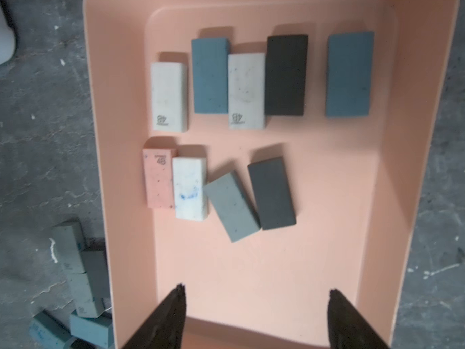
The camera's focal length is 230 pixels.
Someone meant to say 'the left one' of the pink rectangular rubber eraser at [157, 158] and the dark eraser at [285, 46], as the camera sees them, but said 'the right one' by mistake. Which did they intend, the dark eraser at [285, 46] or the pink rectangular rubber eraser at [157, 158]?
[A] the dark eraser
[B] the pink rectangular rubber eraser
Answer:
B
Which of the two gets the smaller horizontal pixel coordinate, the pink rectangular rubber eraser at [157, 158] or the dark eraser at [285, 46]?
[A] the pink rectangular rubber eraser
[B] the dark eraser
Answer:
A
